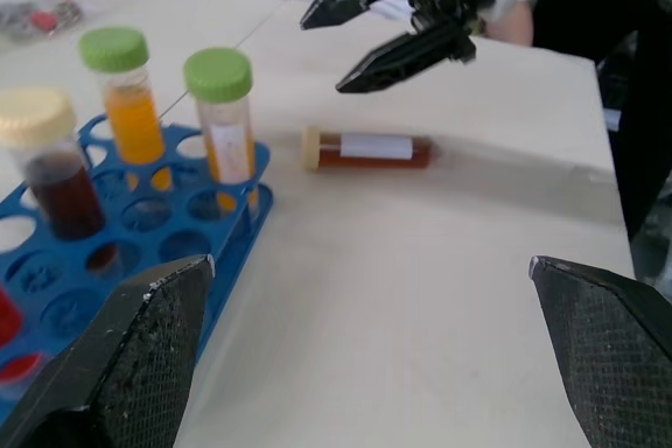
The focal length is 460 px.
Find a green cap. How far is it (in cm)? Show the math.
Position in the image: (218, 71)
Edge pixels: (184, 75), (251, 75)
Span in pixels = 251 - 184 = 67 px
Physical span ≈ 3.4 cm
Depth = focal length · physical span / span in pixels = 460 · 3.4 / 67 = 23.3 cm
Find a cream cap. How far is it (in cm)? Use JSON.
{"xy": [23, 118], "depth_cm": 19.3}
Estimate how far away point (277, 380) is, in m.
0.242
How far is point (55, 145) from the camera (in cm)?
20.5
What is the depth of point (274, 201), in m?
0.341
